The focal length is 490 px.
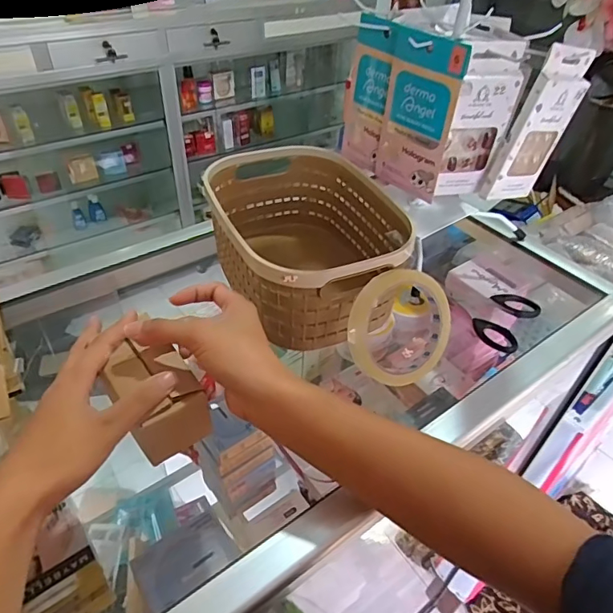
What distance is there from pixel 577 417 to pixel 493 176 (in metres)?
0.41

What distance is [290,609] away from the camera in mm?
1148

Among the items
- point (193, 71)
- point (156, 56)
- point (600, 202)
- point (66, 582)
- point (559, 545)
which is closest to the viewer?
point (559, 545)

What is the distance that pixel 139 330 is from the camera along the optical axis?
1.129 feet

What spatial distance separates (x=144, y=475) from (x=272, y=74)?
1553 mm

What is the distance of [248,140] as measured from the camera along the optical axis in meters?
1.98

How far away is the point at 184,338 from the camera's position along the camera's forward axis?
1.093 ft

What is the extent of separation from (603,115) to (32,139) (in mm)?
1633

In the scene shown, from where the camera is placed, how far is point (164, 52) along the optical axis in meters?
1.62

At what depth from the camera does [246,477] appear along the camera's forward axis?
1.725ft

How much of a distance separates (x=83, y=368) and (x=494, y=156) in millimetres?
411

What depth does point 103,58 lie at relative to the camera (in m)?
1.52

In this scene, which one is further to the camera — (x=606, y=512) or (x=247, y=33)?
(x=247, y=33)

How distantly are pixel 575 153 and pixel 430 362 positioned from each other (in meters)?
1.00

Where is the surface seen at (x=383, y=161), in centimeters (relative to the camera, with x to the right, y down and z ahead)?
(8.0, -15.1, 50.7)

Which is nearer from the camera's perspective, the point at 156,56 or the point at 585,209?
the point at 585,209

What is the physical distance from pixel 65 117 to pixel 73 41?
25.1 centimetres

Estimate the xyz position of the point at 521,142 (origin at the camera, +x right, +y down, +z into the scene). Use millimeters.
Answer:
(200, -152, 453)

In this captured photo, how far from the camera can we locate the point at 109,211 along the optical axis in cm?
209.5

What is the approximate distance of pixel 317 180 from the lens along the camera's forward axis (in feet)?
1.83

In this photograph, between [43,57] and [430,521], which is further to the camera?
[43,57]

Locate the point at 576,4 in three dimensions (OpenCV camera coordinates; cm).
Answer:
(55.8, -62.4, 100.8)

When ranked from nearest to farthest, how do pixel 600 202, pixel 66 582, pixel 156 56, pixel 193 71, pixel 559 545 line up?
pixel 559 545 < pixel 66 582 < pixel 600 202 < pixel 156 56 < pixel 193 71
